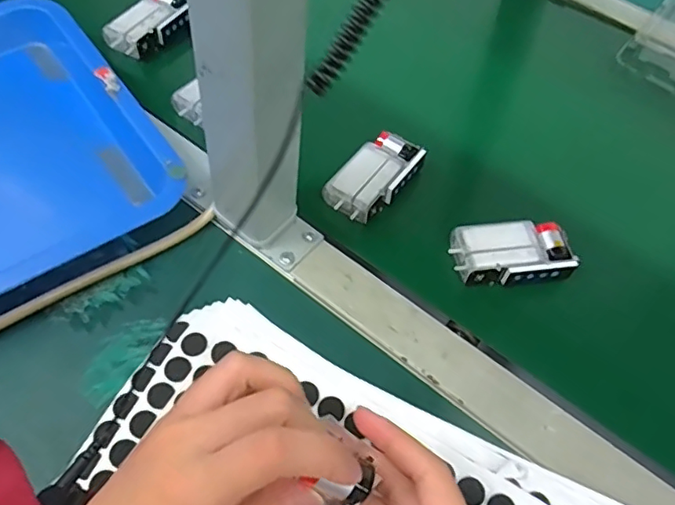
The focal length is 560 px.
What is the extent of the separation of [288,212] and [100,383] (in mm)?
162

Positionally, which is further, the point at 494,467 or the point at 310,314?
the point at 310,314

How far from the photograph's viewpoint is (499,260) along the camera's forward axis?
1.242 ft

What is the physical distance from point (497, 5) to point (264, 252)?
1.484ft

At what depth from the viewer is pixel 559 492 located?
29.8 centimetres

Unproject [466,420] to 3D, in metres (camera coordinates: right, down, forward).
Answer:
(0.077, 0.100, 0.333)

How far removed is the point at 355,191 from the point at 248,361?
0.203 meters

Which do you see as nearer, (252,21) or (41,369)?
(252,21)

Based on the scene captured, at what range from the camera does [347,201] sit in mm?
406

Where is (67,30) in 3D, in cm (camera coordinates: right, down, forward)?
(-22.3, -18.4, 46.5)

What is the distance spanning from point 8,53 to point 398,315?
1.268ft

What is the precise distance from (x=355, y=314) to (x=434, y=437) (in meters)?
0.096

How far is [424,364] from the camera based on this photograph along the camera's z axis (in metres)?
0.354

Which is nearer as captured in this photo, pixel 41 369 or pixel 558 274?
pixel 41 369

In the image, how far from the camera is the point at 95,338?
0.349 meters

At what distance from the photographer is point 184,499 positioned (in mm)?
197

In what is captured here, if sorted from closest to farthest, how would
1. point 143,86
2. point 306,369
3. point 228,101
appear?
point 228,101, point 306,369, point 143,86

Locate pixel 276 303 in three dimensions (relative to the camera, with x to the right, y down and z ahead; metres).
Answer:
(-0.040, 0.034, 0.368)

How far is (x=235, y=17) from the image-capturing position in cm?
24.1

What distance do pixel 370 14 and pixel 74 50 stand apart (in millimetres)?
369

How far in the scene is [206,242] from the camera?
0.388 m

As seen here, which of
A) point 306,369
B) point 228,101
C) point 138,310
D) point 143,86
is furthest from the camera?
point 143,86

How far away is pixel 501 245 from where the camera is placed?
1.265 ft
